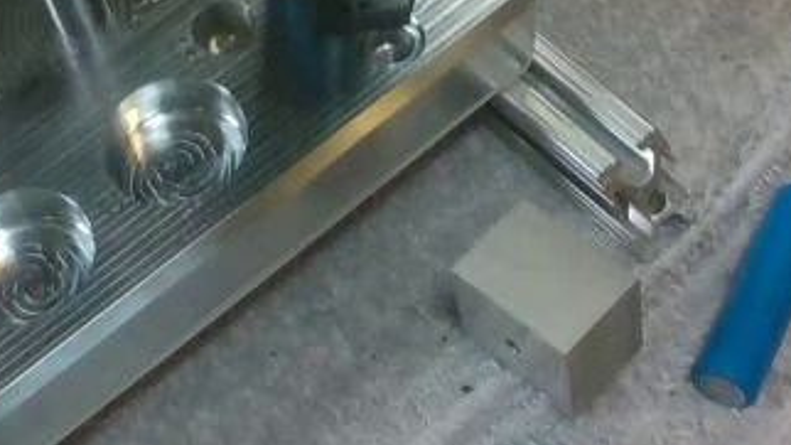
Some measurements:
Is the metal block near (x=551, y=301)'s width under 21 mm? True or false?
false
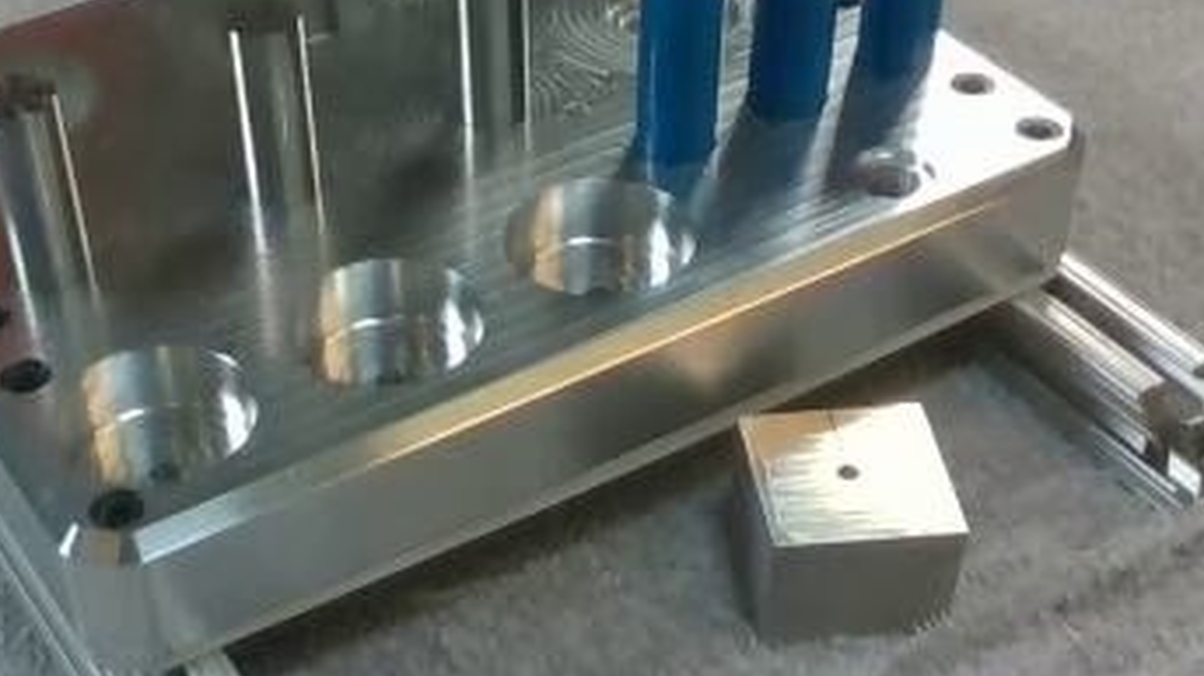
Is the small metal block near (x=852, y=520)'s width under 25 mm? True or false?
false
